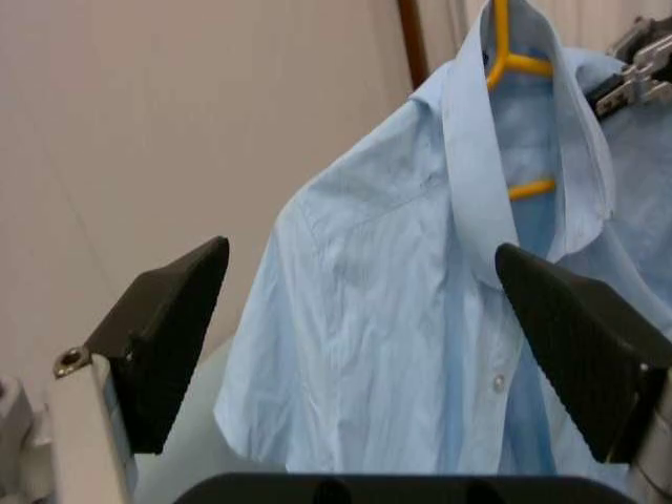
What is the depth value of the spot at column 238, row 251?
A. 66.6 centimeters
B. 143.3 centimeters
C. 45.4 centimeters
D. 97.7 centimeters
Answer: A
